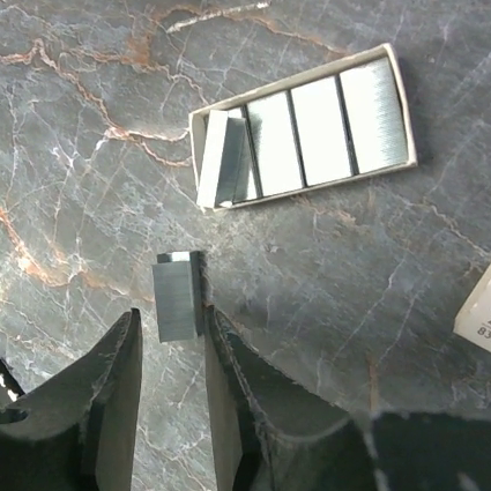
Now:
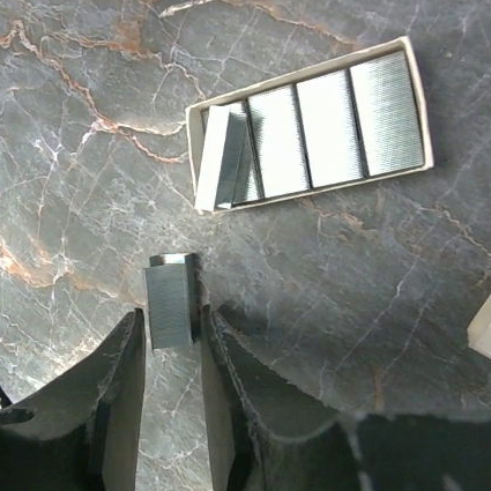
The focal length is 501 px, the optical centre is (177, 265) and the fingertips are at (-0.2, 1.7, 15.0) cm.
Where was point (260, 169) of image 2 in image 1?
[258, 169]
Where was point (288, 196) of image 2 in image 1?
[283, 194]
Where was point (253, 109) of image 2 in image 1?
[251, 113]
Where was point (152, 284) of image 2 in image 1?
[160, 280]
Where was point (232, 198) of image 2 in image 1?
[233, 196]
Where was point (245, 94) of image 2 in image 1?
[243, 100]
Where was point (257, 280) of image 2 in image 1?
[257, 275]
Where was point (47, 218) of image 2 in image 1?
[63, 221]
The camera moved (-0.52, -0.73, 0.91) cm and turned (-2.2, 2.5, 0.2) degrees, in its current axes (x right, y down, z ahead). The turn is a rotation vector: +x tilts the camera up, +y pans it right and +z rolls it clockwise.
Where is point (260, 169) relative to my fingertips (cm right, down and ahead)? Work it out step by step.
In image 1: (258, 169)
Lens distortion: small
With the camera's turn undone = (258, 169) rotated by (2.2, -2.5, -0.2) degrees = (236, 149)
Shift in x = 236 - 260 = -24 px
Pixels from centre = 236 - 177 = 59 px
Depth = (focal length × move right - pixels from centre × move ahead) / shift = (501 × (-0.52) - 59 × 0.91) / (-24) = (-260.52 - 53.69) / (-24) = -314.21 / (-24) = 13.1 cm
Right of the camera = (x - centre x) × depth / focal length = (260 - 177) × 13.1 / 501 = 2.2 cm
Down from the camera = (y - centre y) × depth / focal length = (169 - 265) × 13.1 / 501 = -2.5 cm
From the fingertips = (right, down, depth) - fingertips = (2.2, -2.5, 13.1) - (-0.2, 1.7, 15.0) = (2.4, -4.2, -1.9) cm
Between the fingers? no
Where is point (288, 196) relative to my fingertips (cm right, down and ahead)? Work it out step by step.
In image 1: (283, 194)
Lens distortion: small
With the camera's turn undone = (283, 194) rotated by (2.2, -2.5, -0.2) degrees = (261, 175)
Shift in x = 261 - 288 = -27 px
Pixels from centre = 261 - 177 = 84 px
Depth = (focal length × move right - pixels from centre × move ahead) / shift = (501 × (-0.52) - 84 × 0.91) / (-27) = (-260.52 - 76.44) / (-27) = -336.96 / (-27) = 12.5 cm
Right of the camera = (x - centre x) × depth / focal length = (288 - 177) × 12.5 / 501 = 2.8 cm
Down from the camera = (y - centre y) × depth / focal length = (196 - 265) × 12.5 / 501 = -1.7 cm
From the fingertips = (right, down, depth) - fingertips = (2.8, -1.7, 12.5) - (-0.2, 1.7, 15.0) = (3.0, -3.4, -2.5) cm
Between the fingers? no
